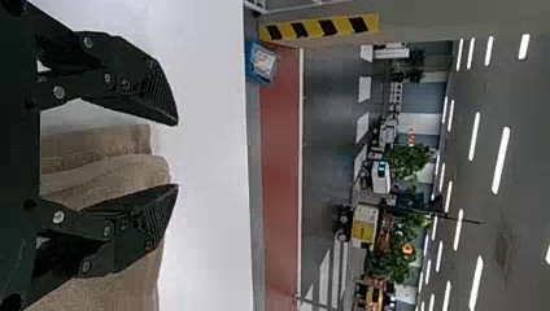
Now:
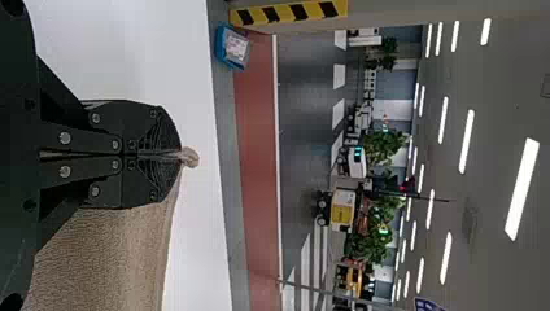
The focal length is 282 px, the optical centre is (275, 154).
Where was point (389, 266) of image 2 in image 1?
[412, 286]
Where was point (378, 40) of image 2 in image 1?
[405, 53]
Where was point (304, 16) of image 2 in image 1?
[332, 31]
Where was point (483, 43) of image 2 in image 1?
[520, 58]
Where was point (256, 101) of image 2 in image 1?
[280, 115]
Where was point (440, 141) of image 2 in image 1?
[470, 159]
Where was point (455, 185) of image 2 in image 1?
[487, 207]
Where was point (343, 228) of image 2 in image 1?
[364, 245]
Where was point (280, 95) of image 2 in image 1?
[305, 108]
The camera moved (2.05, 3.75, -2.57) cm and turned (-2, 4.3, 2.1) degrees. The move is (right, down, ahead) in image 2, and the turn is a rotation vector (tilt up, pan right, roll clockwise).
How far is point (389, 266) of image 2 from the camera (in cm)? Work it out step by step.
Same point in image 1: (412, 286)
Lens distortion: small
With the camera's turn undone = (412, 286) rotated by (2, -4.3, -2.1) degrees = (389, 266)
Parallax in x = 389 - 389 = 0 px, too small to triangulate
Estimated depth: about 1488.1 cm
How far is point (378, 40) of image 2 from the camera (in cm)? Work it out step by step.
Same point in image 1: (405, 53)
Lens distortion: small
With the camera's turn undone = (405, 53) rotated by (2, -4.3, -2.1) degrees = (378, 41)
Parallax in y = 41 - 40 = 1 px, too small to triangulate
Estimated depth: about 814.8 cm
